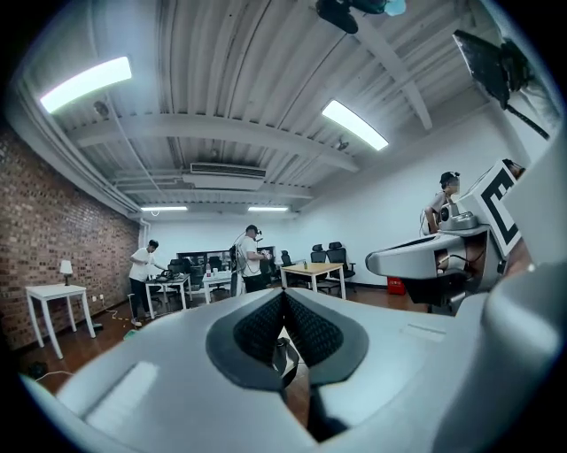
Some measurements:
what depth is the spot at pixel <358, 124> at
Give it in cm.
114.9 centimetres
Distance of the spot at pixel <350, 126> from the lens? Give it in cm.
118.5 centimetres
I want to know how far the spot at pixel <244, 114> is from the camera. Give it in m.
1.492 metres
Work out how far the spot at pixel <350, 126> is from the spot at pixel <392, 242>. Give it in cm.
229.4 centimetres
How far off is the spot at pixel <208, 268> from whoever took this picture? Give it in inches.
93.1 inches
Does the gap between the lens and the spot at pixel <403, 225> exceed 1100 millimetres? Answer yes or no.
Yes
